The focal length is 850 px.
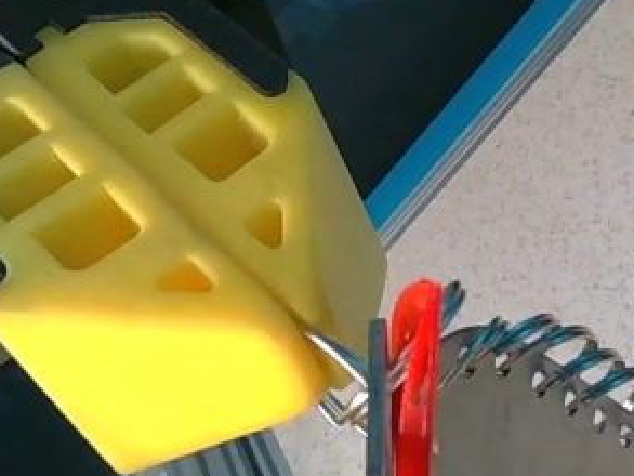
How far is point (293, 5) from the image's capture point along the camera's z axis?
2.511 feet

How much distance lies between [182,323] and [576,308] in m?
0.561

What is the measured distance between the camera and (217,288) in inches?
3.76

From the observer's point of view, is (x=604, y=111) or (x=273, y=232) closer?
(x=273, y=232)

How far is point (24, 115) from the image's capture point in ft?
0.389

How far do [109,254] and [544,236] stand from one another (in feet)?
1.992

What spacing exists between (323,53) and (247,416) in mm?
720

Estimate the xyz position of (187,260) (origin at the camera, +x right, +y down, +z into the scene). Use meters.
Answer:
(-0.015, 0.003, 0.098)

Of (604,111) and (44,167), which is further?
(604,111)

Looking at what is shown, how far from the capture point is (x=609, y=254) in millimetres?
616

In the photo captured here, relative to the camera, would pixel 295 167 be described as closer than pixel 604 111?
Yes

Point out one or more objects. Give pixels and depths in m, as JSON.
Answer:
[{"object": "key", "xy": [414, 364], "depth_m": 0.075}]

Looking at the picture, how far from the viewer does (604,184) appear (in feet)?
2.140

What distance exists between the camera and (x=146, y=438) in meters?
0.110

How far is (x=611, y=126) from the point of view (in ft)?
2.216

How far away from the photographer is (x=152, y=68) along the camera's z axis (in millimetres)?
126

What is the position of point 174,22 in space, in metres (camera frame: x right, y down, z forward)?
(-0.020, -0.031, 0.125)
